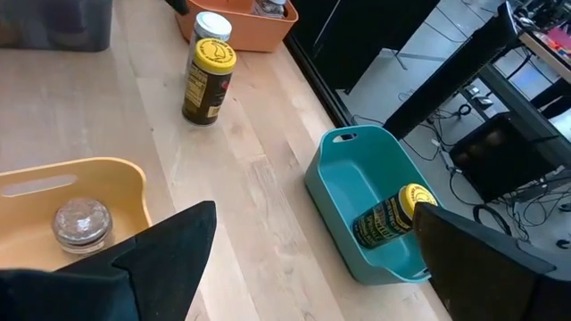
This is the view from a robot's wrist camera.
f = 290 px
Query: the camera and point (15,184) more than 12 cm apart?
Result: yes
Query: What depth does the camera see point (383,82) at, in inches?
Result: about 99.3 in
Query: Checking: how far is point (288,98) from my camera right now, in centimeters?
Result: about 50.6 cm
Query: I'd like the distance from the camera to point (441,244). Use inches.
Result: about 3.5 in
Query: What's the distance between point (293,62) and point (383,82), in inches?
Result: about 85.5 in
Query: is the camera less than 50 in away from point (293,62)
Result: yes
